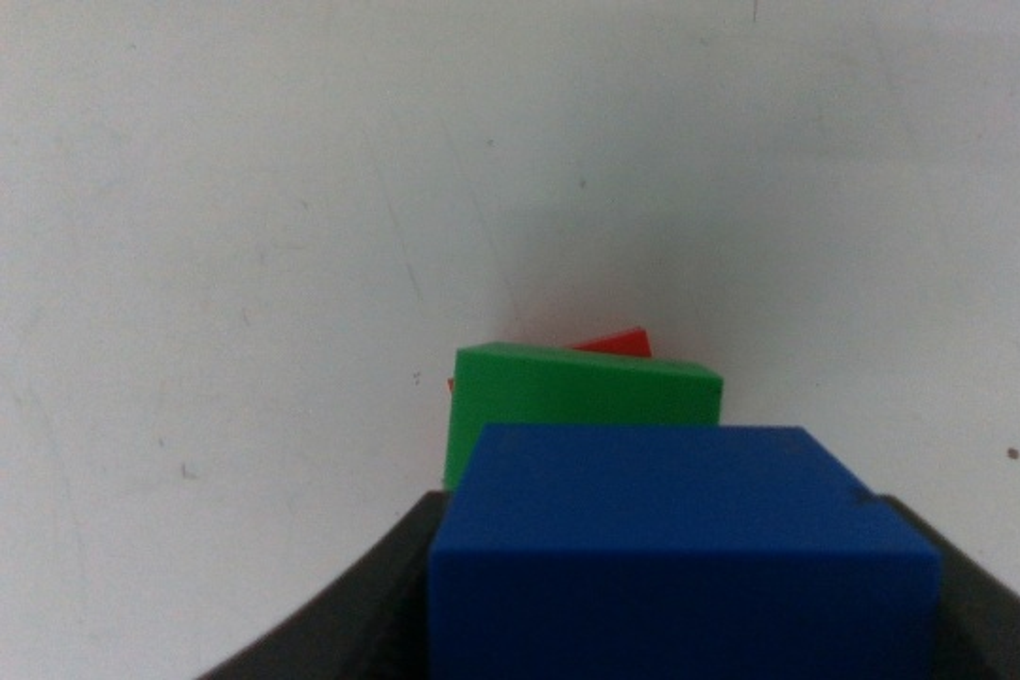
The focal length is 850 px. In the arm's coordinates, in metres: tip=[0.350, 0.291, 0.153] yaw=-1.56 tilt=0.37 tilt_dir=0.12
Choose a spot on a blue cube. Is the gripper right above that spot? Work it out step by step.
Blue cube: at (656, 550)
Where the gripper would land: (652, 565)
Gap right in the picture ≈ 0.001 m
Gap up in the picture ≈ 0.002 m
Picture right, in the arm's axes = (cos(yaw), sin(yaw)) = (cos(-1.56), sin(-1.56)) = (0.011, -1.000)
Picture up, in the arm's axes = (-sin(yaw), cos(yaw)) = (1.000, 0.011)
Move = gap right × picture right + gap up × picture up = 0.001 × (0.011, -1.000) + 0.002 × (1.000, 0.011) = (0.002, -0.001) m
New position = tip + move = (0.350, 0.291) + (0.002, -0.001) = (0.352, 0.290) m
Distance to move = √(0.002² + (-0.001)²) = 0.002 m
Lined up (within 0.02 m)? 0.002 < 0.02, so yes
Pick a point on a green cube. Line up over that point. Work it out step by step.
Green cube: at (526, 384)
Where the gripper would land: (652, 565)
Gap right in the picture ≈ -0.027 m
Gap up in the picture ≈ 0.021 m
Picture right, in the arm's axes = (cos(yaw), sin(yaw)) = (cos(-1.56), sin(-1.56)) = (0.011, -1.000)
Picture up, in the arm's axes = (-sin(yaw), cos(yaw)) = (1.000, 0.011)
Move = gap right × picture right + gap up × picture up = -0.027 × (0.011, -1.000) + 0.021 × (1.000, 0.011) = (0.021, 0.027) m
New position = tip + move = (0.350, 0.291) + (0.021, 0.027) = (0.371, 0.318) m
Distance to move = √(0.021² + 0.027²) = 0.034 m
Lined up to begin with (within 0.02 m)? 0.034 ≥ 0.02, so no
